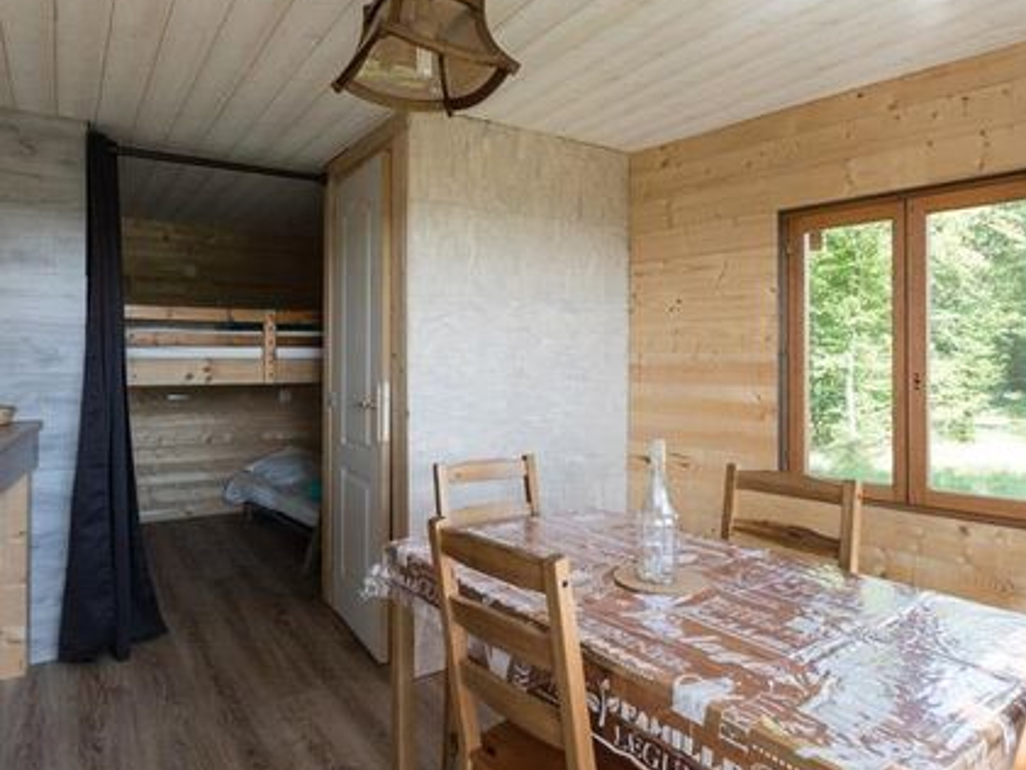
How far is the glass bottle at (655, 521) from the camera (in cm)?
165.1
